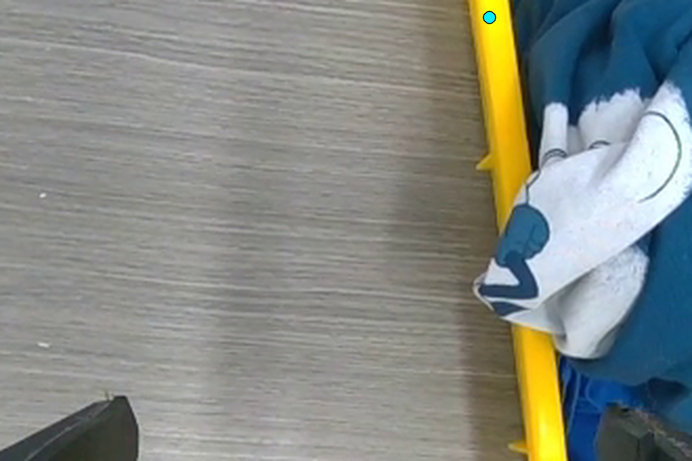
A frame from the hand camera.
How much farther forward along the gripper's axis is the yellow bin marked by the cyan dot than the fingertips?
21.6 cm.
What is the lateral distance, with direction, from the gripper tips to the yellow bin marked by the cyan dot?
4.3 cm to the right.
